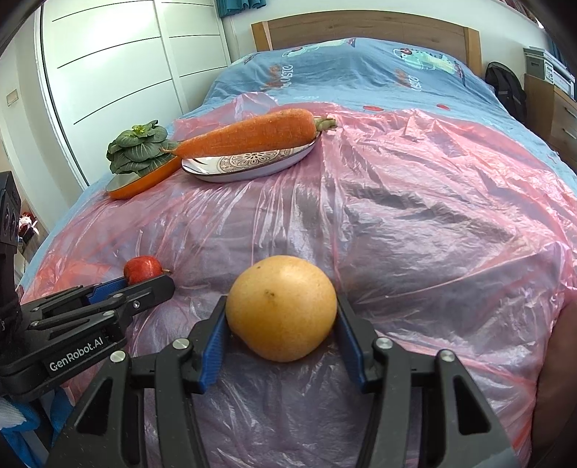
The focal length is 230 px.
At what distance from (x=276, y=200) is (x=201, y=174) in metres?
0.10

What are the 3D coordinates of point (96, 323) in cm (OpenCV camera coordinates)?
(-8.3, 3.8, 6.5)

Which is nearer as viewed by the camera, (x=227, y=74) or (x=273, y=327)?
(x=273, y=327)

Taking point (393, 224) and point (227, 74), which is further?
point (227, 74)

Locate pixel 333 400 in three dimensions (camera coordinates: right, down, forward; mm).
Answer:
(20, 71, 76)

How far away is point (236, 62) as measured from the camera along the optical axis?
962mm

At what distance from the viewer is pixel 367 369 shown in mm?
65

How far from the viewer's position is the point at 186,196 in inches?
8.54

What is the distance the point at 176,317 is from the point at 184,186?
0.540ft

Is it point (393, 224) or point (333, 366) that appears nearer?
point (333, 366)

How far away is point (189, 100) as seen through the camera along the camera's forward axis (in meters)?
1.08

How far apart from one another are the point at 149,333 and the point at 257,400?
78 millimetres

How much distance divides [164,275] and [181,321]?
0.03 m

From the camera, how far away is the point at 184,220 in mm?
186

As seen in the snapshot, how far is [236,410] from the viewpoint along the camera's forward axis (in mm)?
79

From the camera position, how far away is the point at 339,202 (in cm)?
15.7

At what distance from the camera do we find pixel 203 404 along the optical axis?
0.264ft
